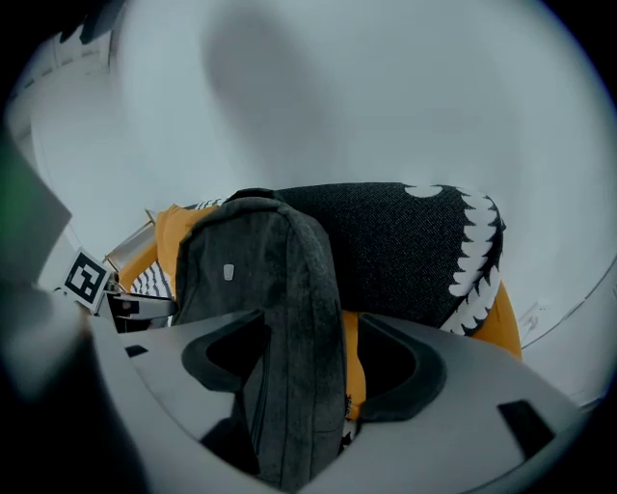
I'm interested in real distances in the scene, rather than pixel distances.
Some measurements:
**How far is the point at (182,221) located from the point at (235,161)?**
179 mm

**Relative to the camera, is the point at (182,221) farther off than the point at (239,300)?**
Yes

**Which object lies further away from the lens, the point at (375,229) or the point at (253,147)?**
The point at (253,147)

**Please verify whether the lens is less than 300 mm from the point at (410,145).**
Yes

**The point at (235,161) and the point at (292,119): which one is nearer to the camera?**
The point at (292,119)

